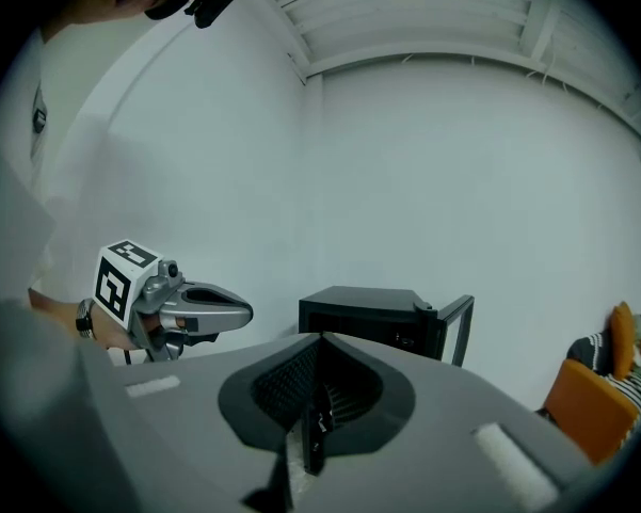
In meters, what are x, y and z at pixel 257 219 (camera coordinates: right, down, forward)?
(-0.287, -0.171, 0.701)

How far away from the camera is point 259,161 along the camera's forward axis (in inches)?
27.19

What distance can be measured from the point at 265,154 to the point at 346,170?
46.5 centimetres

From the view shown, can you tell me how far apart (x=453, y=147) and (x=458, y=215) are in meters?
0.411

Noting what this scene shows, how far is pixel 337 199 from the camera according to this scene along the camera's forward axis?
0.902m

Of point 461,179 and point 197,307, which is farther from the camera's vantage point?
point 461,179

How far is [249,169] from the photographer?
64.4 centimetres

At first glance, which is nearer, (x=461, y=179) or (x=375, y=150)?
(x=461, y=179)

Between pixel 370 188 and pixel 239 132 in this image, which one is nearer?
pixel 239 132

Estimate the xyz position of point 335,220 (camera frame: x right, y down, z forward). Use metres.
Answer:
(0.085, -0.207, 0.902)

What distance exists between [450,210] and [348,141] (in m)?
0.726

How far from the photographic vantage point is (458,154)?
631mm

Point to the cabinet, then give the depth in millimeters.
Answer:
[371, 313], 414 millimeters

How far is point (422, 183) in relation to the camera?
0.719 meters

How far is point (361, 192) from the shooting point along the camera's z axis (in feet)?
2.789

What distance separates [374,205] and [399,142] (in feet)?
1.400

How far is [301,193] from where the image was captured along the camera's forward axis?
3.080ft

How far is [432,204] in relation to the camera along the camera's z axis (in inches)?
27.54
